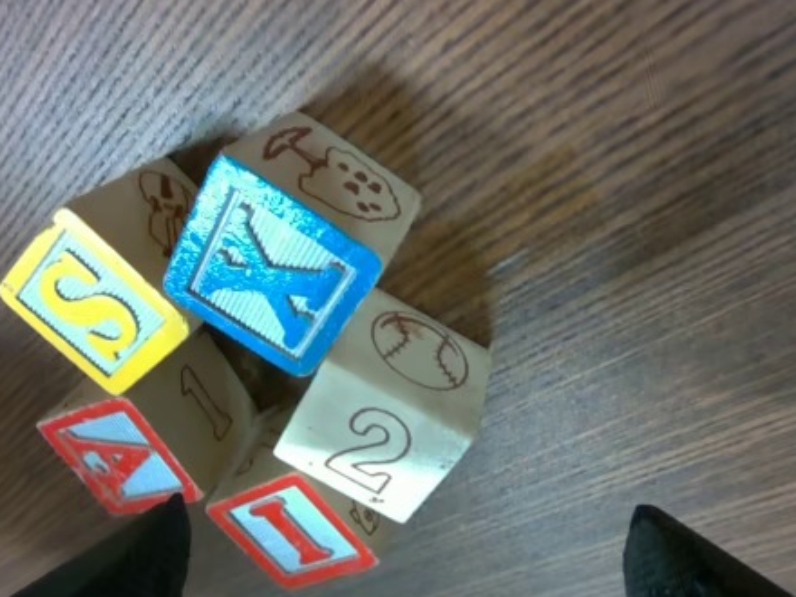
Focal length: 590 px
The straight-line distance between the gripper tips and the cube at 379,436 is 18 mm.
The straight-line distance between the gripper tips and the blue block is 46 mm.
